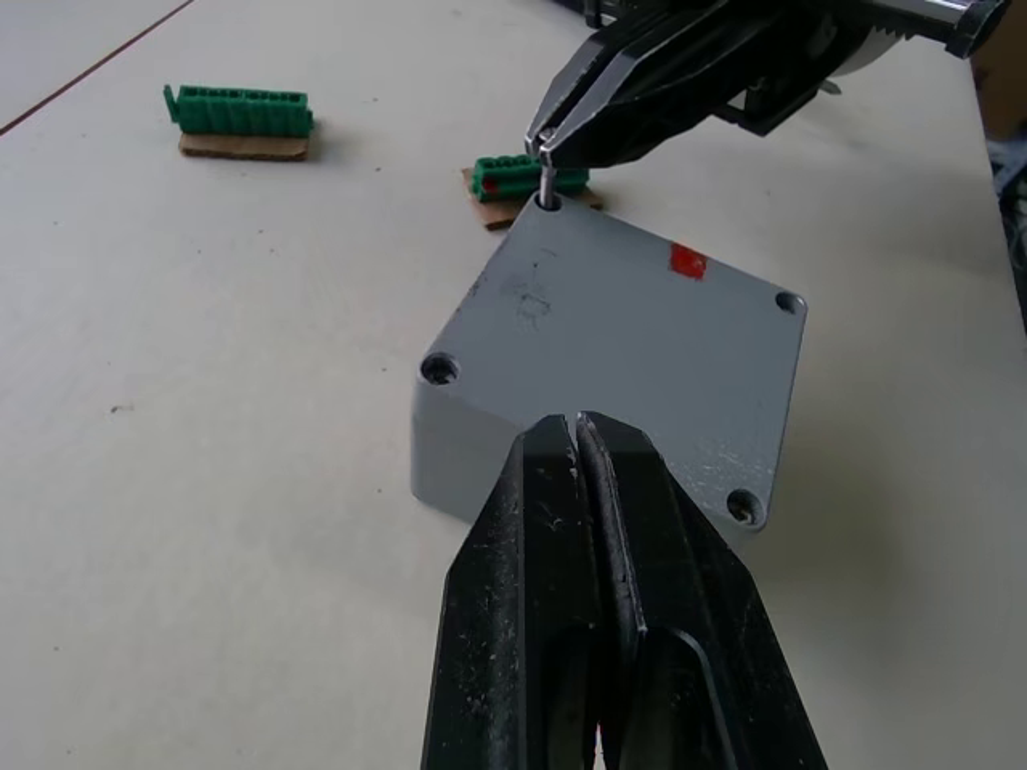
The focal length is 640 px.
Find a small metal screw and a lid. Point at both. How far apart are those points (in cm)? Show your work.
Small metal screw: at (546, 186), depth ≈ 16.2 cm
Lid: at (642, 345), depth ≈ 14.1 cm
Offset in the image plane ≈ 4.7 cm
Depth offset = 16.2 - 14.1 = 2.1 cm
Straight-line distance = √(offset in the image plane² + depth offset²) = √(4.7² + 2.1²) = 5.1 cm
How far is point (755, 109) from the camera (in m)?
0.172
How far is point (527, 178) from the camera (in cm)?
23.8
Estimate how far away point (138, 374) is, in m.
0.179
